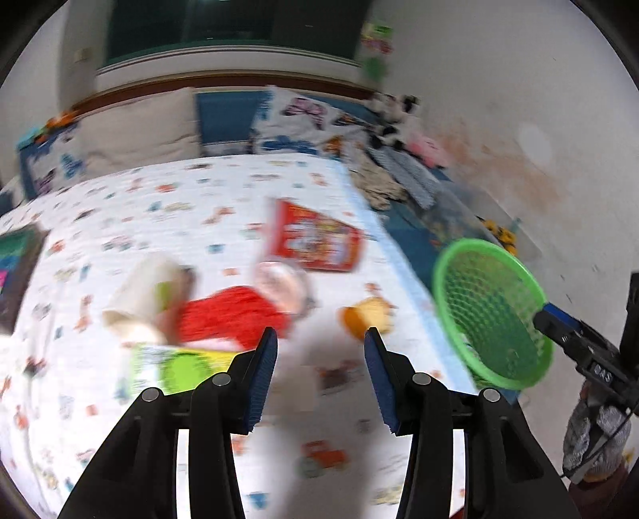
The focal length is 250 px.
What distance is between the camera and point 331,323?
10.39 inches

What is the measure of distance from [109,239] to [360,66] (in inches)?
82.28

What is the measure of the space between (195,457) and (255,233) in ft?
1.027

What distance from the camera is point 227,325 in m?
0.196

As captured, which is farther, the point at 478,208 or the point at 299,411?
the point at 478,208

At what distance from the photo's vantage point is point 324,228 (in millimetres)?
264

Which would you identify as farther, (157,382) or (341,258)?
(341,258)

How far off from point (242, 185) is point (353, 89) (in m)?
1.407

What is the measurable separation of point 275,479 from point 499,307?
503 mm

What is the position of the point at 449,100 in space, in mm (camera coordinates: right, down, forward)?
(669, -877, 897)

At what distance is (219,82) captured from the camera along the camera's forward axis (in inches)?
39.10

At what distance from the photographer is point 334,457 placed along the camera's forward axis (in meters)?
0.170

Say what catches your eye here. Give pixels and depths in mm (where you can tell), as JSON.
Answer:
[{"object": "green-yellow packet", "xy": [180, 367], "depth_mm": 156}, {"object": "patterned tablecloth", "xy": [159, 207], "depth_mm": 328}, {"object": "red can", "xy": [315, 240], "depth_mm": 259}, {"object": "red mesh ball", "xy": [232, 319]}, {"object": "yellow crumpled wrapper", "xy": [367, 319], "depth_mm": 254}, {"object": "beige cup", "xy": [140, 295], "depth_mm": 168}]

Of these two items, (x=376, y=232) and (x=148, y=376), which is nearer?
(x=148, y=376)

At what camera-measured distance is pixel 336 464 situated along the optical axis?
0.166m

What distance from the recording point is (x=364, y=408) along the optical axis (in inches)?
8.14

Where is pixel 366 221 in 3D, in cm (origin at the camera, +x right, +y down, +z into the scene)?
(8.1, -8.4, 40.2)

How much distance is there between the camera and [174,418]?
0.182 feet
